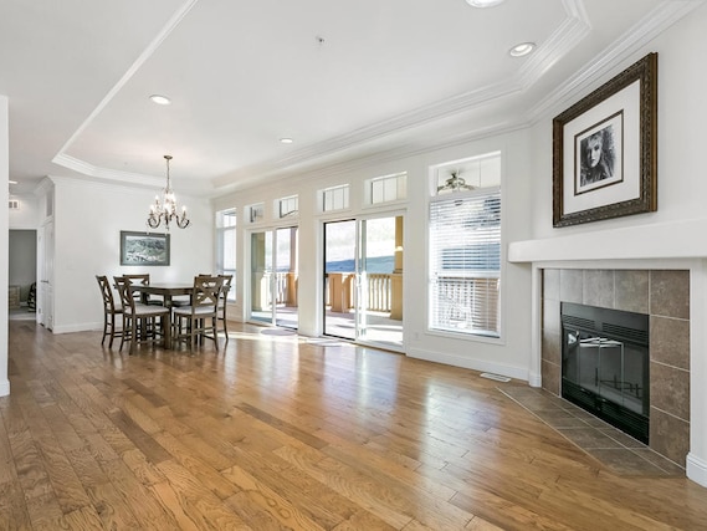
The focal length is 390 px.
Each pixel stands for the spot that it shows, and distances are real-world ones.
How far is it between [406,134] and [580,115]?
179cm

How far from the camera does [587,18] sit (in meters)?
2.43

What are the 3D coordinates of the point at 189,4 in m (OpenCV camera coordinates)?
(-0.96, -1.53, 2.23)

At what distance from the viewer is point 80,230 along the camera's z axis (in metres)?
6.57

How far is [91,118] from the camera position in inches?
159

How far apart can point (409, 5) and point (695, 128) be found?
1.78 metres

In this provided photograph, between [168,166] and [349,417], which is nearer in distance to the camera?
[349,417]

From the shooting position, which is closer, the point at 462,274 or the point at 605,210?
the point at 605,210

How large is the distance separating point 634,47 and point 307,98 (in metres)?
2.59

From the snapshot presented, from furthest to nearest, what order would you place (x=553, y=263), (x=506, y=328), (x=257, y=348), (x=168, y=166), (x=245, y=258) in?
(x=245, y=258) → (x=168, y=166) → (x=257, y=348) → (x=506, y=328) → (x=553, y=263)

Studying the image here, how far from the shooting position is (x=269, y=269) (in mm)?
7292

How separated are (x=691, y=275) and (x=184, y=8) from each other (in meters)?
3.27

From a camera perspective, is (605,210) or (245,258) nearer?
(605,210)

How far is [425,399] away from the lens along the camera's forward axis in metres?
3.32

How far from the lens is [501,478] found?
2.12 metres

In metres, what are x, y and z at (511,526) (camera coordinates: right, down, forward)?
(0.69, 1.15, 1.73)

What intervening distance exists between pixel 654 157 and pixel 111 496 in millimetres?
3563

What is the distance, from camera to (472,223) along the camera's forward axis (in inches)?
175

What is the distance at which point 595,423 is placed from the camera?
114 inches

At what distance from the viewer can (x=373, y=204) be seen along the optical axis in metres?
5.37

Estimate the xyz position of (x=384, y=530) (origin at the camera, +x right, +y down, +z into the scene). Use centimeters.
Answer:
(13, 114, 167)

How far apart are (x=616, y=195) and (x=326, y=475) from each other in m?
2.65

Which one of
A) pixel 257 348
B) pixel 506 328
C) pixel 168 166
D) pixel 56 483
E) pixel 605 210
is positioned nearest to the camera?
pixel 56 483
